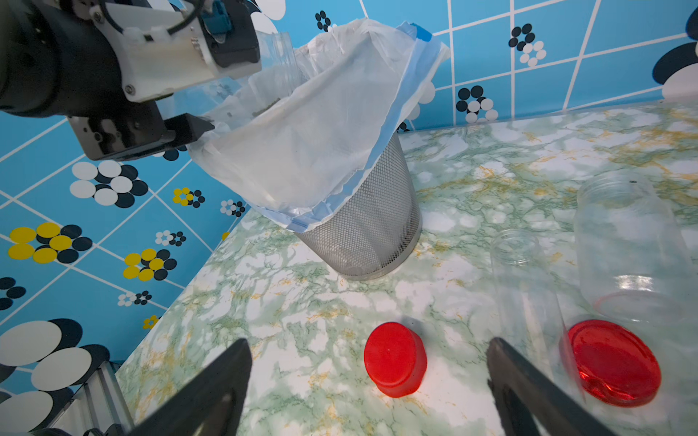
**After spinning the image half a turn, is the red lid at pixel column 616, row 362 on the left-hand side?
(1) yes
(2) no**
1

**Cutting the print down the middle and keeping only the right piece, would you still have most of the red lid?
(1) no
(2) yes**
2

